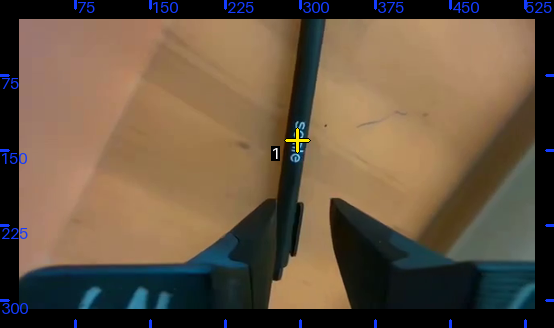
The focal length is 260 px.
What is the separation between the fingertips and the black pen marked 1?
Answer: 3.1 centimeters.
